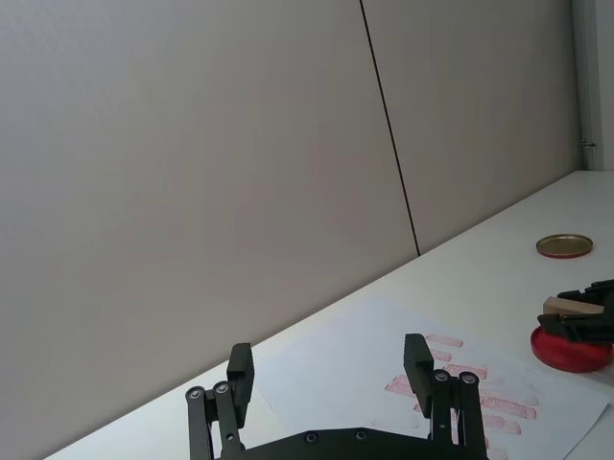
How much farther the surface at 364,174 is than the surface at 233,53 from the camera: 11 cm.
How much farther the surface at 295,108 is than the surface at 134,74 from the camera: 9 cm.
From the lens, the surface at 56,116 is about 36 cm away.
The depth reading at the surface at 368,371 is 39 cm.
